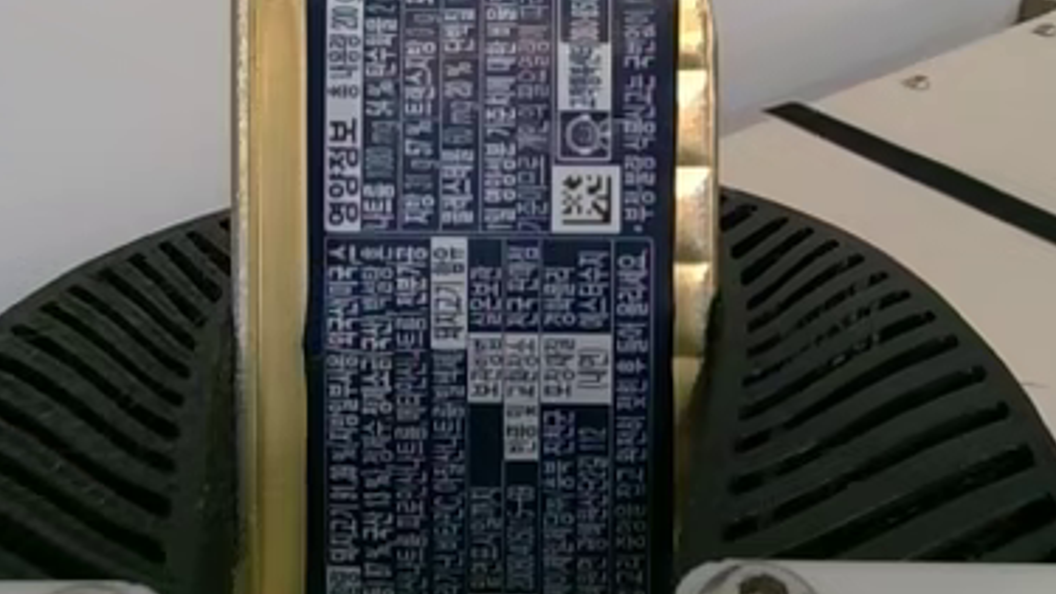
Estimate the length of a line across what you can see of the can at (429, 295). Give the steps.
Physical size ≈ 4.5 cm
Edge pixels: (235, 295), (711, 295)
Size in pixels = 711 - 235 = 476 px
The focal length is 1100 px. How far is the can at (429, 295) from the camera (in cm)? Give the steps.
Distance = focal length * physical size / size in pixels = 1100 * 4.5 / 476 = 10.4 cm
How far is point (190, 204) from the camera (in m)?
0.483
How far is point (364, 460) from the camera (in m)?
0.103
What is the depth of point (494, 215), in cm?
10.3
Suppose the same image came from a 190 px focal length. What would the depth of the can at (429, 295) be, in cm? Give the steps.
Distance = focal length * physical size / size in pixels = 190 * 4.5 / 476 = 1.8 cm
